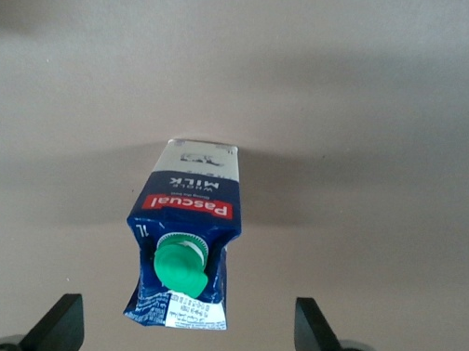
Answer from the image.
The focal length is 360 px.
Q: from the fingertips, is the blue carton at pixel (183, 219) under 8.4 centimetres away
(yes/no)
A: Yes
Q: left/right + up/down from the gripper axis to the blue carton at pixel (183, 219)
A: Left by 0.7 centimetres, up by 3.5 centimetres
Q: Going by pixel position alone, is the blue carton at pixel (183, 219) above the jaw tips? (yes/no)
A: Yes
